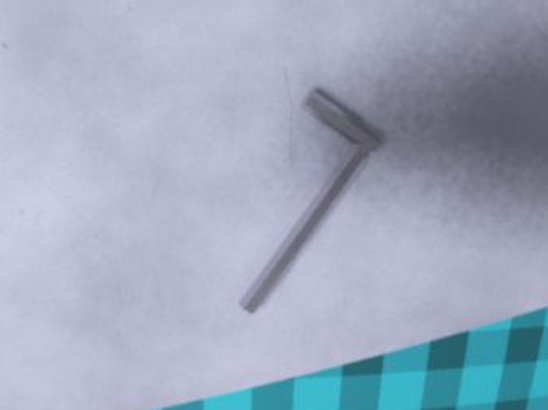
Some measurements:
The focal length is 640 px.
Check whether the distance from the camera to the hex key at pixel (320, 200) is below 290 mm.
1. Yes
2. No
1
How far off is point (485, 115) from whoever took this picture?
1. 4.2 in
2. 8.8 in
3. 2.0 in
2
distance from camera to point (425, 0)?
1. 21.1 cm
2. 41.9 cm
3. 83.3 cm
1
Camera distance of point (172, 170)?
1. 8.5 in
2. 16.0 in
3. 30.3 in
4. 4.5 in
1
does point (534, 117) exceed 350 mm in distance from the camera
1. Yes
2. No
2
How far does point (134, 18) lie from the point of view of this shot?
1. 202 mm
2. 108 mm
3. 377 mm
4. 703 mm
1
